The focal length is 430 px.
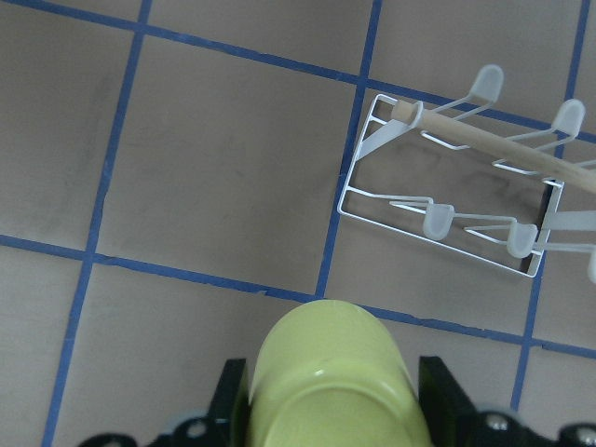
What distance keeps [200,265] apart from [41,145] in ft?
0.66

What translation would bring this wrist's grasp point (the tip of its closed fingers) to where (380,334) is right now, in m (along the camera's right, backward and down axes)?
(0.022, -0.020, -0.011)

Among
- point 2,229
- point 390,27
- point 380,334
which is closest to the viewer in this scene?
point 380,334

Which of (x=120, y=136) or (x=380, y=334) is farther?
(x=120, y=136)

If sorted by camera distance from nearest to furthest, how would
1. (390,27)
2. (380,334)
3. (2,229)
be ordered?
1. (380,334)
2. (2,229)
3. (390,27)

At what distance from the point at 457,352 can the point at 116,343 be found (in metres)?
0.36

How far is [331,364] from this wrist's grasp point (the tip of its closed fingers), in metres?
0.03

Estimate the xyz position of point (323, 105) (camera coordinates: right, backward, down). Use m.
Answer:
(0.025, -0.461, -0.125)

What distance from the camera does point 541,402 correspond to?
47.9 cm

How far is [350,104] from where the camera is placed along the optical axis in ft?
1.52

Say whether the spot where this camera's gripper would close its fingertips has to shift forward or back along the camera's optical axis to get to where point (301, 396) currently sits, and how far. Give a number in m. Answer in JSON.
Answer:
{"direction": "back", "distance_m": 0.024}

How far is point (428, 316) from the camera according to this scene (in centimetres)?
46.9

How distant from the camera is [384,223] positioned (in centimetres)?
46.4

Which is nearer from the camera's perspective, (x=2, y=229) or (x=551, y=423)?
(x=2, y=229)

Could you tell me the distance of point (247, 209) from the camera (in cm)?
45.3

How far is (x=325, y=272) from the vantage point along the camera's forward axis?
0.46m

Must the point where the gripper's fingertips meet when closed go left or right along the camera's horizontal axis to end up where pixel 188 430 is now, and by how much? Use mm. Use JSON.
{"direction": "left", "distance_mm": 39}

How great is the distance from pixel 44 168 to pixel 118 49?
0.465 feet

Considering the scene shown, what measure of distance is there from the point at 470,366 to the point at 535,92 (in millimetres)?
312

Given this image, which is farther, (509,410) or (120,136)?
(509,410)

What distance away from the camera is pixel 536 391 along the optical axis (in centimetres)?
47.9

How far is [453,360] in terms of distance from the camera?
471 mm

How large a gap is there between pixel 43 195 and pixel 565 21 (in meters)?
0.60

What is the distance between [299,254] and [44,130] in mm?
287

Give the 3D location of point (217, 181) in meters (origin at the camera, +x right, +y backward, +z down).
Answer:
(-0.086, -0.450, -0.044)

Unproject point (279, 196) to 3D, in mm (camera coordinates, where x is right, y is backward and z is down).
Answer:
(-21, -456, -29)

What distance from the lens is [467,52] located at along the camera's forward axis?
476 mm
